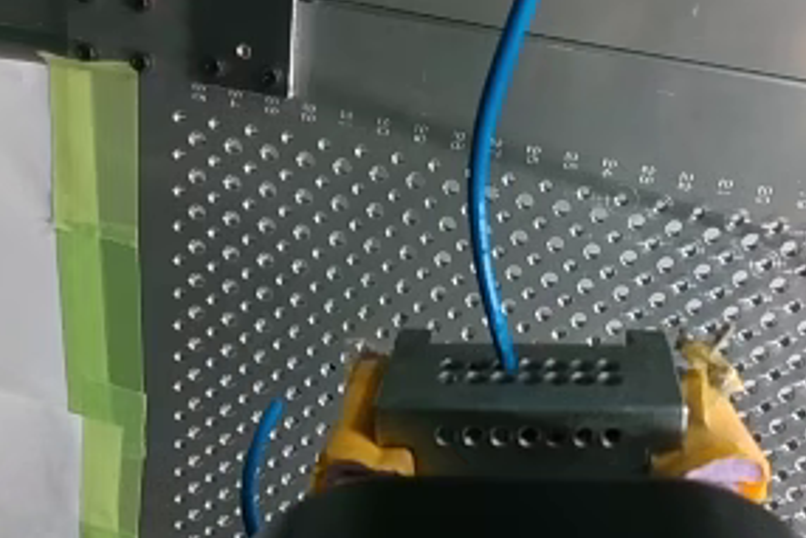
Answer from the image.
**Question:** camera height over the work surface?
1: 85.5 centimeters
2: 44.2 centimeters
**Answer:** 2: 44.2 centimeters

